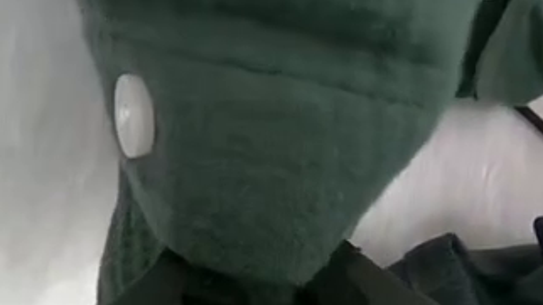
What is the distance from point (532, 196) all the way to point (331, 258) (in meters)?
0.280

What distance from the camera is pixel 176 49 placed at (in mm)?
75

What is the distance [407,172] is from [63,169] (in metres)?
0.168

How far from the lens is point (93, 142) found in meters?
0.216

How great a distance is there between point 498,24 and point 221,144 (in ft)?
0.696

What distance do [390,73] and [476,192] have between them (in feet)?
0.807

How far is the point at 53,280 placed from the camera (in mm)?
206

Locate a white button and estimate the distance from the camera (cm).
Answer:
(135, 118), 7.9 cm

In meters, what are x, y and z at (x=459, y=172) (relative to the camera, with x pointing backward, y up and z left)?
(-0.302, -0.010, -0.095)

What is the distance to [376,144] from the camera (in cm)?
8.0

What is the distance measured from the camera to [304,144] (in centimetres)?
7.6

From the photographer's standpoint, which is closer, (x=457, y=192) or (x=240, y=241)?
(x=240, y=241)

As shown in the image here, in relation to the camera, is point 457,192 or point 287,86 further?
point 457,192

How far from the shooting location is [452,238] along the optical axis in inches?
9.41

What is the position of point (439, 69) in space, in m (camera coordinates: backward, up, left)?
(-0.083, 0.012, -0.024)

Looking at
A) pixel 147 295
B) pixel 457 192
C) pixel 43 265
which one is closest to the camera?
pixel 147 295

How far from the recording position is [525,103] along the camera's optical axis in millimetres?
297

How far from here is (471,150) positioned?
307 mm
